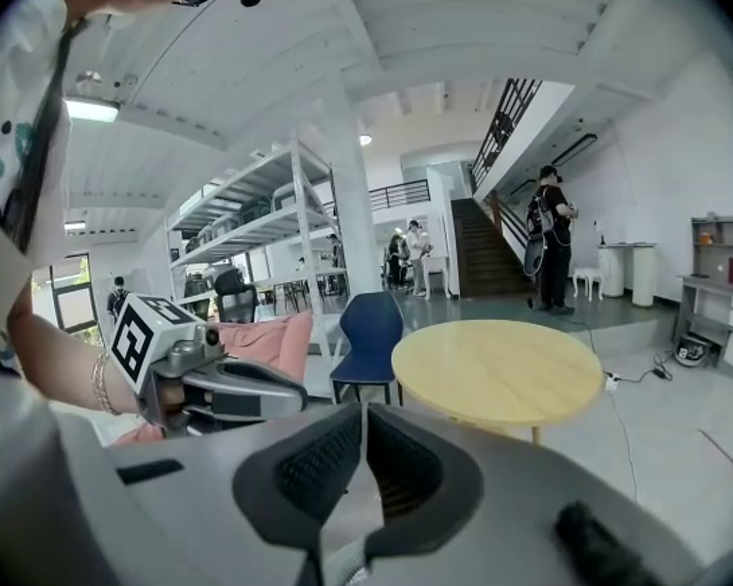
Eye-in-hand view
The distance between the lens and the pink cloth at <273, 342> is 0.732 m.
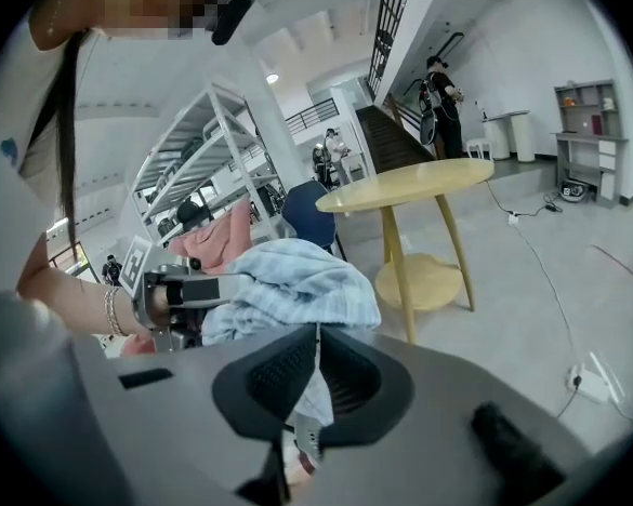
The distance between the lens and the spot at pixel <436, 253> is 1.119 m.
